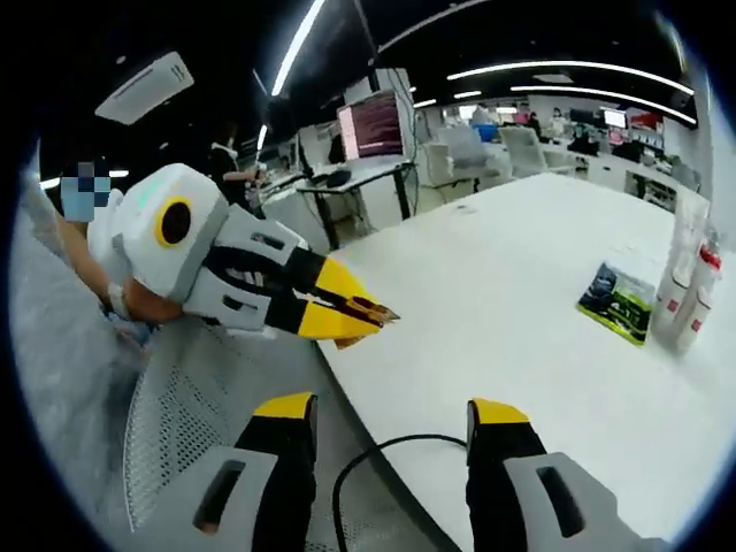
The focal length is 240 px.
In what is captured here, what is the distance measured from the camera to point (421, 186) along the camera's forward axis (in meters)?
3.599

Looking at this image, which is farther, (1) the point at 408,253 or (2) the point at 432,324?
(1) the point at 408,253

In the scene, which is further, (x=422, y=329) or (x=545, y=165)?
(x=545, y=165)

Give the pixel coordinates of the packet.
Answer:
(621, 301)

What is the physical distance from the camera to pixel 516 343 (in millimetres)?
237

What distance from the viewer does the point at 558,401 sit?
16.6 centimetres

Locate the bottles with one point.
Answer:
[694, 290]

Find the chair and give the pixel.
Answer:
(173, 426)

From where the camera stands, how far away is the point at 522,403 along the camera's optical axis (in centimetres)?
18.1

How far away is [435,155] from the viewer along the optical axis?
300.4 centimetres

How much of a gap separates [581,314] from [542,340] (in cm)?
8.1

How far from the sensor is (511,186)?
2.342 feet

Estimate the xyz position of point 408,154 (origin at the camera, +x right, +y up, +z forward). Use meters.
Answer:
(0.076, 0.386, 0.630)

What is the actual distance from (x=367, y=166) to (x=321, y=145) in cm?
465.5

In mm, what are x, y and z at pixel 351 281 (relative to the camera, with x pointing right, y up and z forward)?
(-19, 4, 146)

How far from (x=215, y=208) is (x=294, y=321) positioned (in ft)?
0.283

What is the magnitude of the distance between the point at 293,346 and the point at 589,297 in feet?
1.378

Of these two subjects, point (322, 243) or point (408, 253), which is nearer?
point (408, 253)

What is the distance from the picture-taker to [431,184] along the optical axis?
10.968 ft

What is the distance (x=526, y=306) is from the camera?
0.277 metres
